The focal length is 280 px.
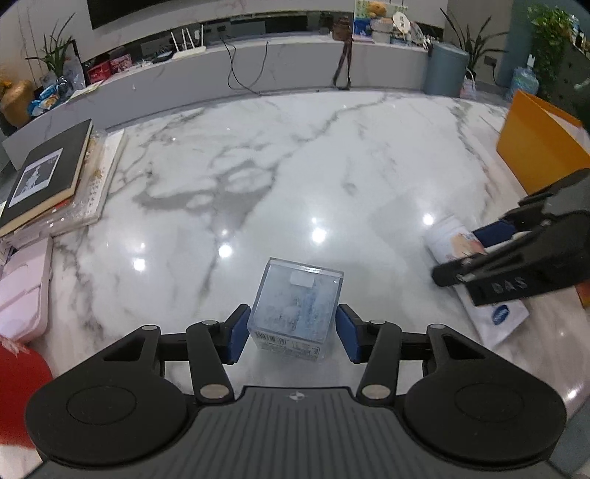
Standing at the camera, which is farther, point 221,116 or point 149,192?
point 221,116

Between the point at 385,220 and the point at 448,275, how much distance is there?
0.290 ft

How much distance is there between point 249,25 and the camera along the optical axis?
128.0 centimetres

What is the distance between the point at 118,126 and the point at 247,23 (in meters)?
1.011

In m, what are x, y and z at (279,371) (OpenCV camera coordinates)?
(-0.011, 0.082, 0.167)

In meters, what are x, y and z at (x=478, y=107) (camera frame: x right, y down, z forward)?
(0.405, -0.309, 0.459)

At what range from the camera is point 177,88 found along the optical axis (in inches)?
50.44

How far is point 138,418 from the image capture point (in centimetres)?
4.5

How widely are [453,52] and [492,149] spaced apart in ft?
4.570

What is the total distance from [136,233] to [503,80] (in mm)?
2959

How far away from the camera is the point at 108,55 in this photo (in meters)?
1.148

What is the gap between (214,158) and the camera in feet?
1.030

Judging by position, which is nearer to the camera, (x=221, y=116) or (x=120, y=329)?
(x=120, y=329)

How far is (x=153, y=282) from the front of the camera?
0.209 metres

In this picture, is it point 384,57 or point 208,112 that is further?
point 384,57

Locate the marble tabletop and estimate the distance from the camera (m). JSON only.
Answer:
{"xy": [295, 165], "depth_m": 0.300}

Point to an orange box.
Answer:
(538, 147)

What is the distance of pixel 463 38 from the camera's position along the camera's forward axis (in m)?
1.291

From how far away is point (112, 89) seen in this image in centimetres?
114.1
